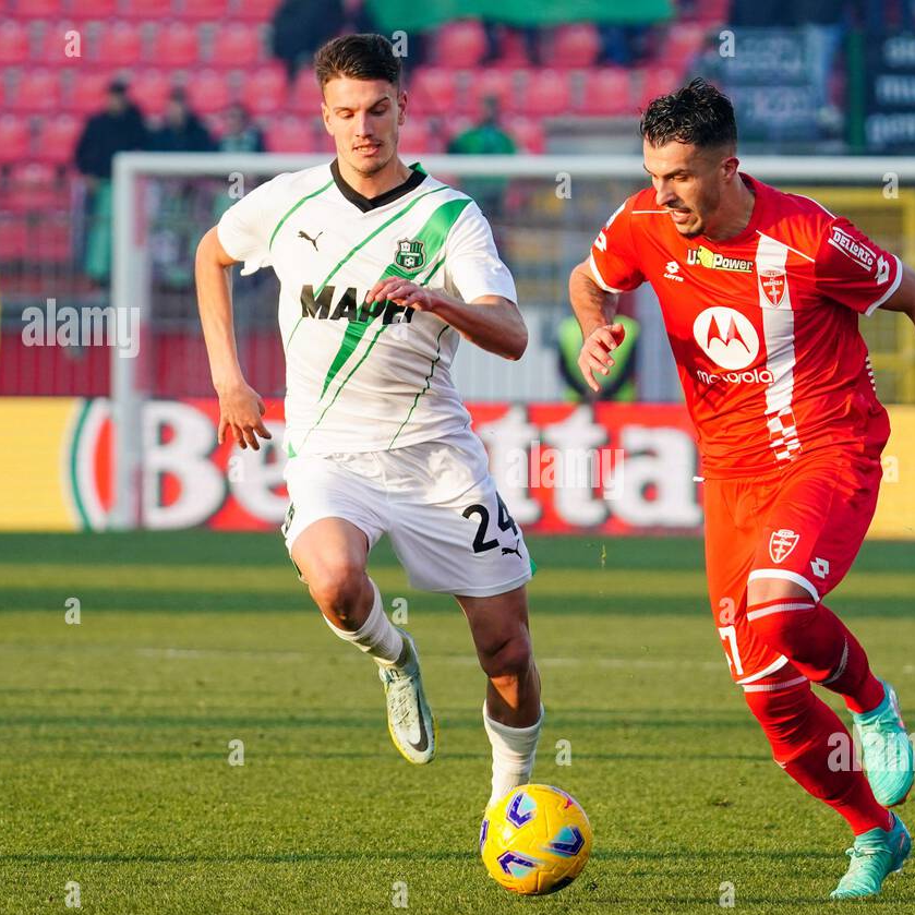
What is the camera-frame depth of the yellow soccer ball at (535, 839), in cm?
537.1
